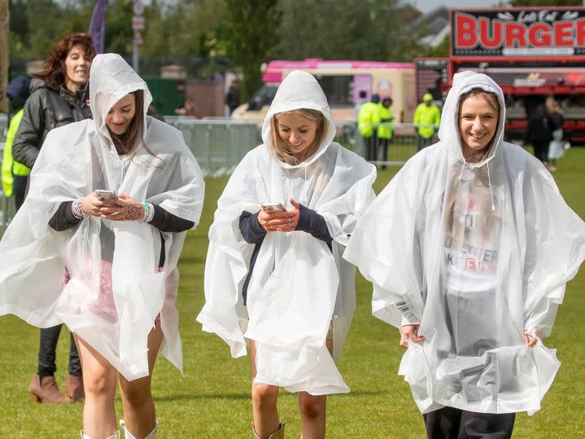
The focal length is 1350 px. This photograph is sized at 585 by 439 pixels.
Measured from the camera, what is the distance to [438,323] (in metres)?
5.14

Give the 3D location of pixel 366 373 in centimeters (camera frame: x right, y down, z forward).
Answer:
(48, 100, 875)

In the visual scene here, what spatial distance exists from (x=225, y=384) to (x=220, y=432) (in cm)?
133

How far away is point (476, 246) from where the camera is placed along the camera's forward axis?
201 inches

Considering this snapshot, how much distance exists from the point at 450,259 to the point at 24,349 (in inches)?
205

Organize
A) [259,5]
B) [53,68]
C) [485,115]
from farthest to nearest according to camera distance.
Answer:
[259,5] → [53,68] → [485,115]

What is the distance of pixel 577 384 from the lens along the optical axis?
8352 mm

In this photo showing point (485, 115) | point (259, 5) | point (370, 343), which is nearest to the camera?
point (485, 115)

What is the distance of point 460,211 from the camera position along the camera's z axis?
5.14 metres

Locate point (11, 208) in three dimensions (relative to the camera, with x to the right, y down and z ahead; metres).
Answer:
(-3.14, -0.13, 15.18)

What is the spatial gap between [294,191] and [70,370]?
8.45 feet

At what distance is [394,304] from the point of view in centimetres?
522

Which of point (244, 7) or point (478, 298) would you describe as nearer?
point (478, 298)

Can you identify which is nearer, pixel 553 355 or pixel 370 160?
pixel 553 355

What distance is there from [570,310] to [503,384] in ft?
21.4

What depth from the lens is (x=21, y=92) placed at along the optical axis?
1032cm

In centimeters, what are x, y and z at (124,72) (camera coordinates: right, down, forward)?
(-68, -59, 548)

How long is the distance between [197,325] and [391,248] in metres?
5.62

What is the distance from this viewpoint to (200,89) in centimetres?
5960

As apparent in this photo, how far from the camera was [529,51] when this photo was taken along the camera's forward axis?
40.7 m

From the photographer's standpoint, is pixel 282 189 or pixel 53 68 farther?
pixel 53 68

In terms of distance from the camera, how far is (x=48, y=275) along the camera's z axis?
19.0 ft

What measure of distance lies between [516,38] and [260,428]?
36524 mm
